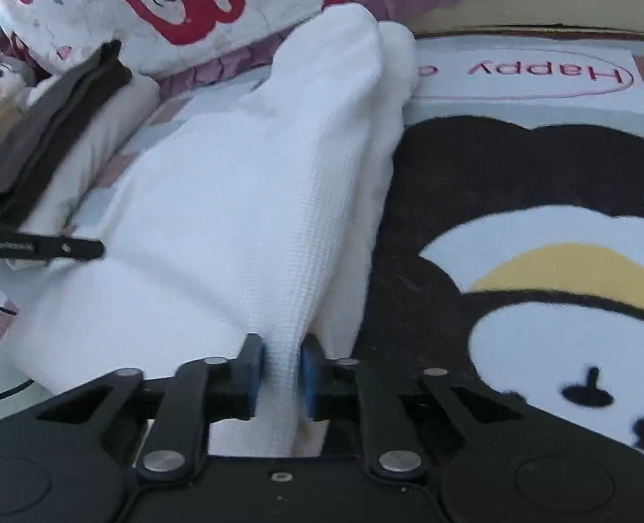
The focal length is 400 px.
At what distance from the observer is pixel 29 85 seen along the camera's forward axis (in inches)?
27.48

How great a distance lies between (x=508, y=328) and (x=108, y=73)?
613mm

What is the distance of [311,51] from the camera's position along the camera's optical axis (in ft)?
0.86

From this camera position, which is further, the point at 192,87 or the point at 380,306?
the point at 192,87

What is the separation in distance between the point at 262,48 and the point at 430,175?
0.38 metres

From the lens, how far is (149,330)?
19.9 cm

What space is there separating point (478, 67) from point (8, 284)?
2.006ft

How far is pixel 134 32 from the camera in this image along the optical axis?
57.4cm

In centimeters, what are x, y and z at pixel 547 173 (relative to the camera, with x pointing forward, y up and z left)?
(20.9, 5.1, -13.6)

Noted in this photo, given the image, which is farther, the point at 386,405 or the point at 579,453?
the point at 386,405

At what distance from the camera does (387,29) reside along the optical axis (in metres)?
0.27

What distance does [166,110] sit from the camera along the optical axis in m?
0.56

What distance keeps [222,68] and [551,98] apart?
0.47 metres

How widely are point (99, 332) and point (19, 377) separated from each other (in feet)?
0.47

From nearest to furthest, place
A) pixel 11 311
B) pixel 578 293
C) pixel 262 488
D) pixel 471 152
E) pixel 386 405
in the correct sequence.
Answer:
1. pixel 262 488
2. pixel 386 405
3. pixel 578 293
4. pixel 471 152
5. pixel 11 311

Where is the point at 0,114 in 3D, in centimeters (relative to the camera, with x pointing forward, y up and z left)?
(62.1, 32.4, 69.1)

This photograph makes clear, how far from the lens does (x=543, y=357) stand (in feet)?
0.49

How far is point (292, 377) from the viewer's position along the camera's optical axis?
0.408 feet

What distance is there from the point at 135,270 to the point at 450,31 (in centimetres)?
39.1

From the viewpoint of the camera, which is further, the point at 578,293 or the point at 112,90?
the point at 112,90

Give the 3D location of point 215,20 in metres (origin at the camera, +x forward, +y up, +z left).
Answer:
(0.491, 0.350, 0.146)

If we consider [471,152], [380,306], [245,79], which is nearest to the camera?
[380,306]

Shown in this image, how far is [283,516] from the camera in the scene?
1.85 inches
